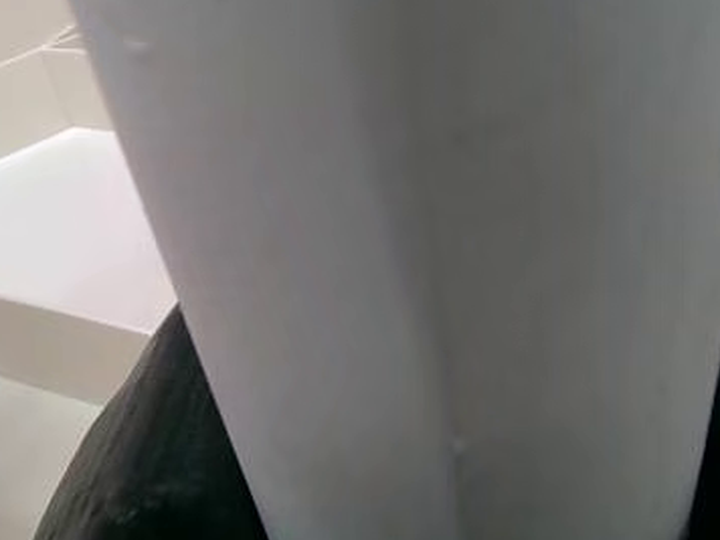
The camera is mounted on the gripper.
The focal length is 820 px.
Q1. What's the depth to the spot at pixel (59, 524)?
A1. roughly 62 millimeters

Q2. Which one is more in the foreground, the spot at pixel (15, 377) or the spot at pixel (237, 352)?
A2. the spot at pixel (237, 352)

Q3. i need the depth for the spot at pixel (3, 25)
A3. roughly 348 millimeters

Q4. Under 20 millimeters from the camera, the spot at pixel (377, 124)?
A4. no

